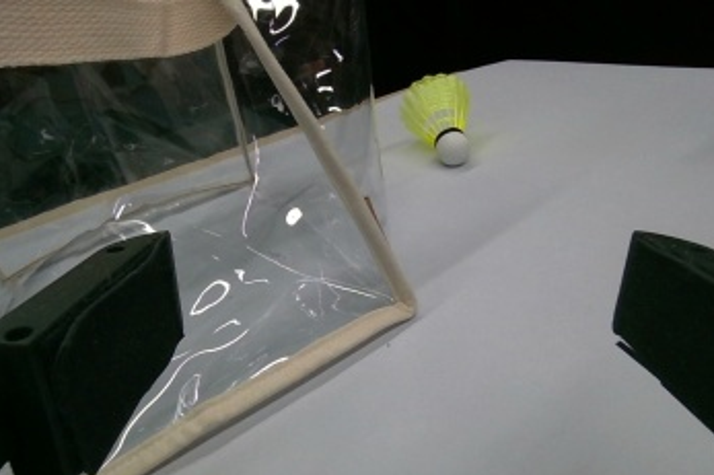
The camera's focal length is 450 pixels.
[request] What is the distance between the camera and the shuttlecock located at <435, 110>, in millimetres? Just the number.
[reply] 376
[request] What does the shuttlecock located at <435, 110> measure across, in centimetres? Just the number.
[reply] 5.5
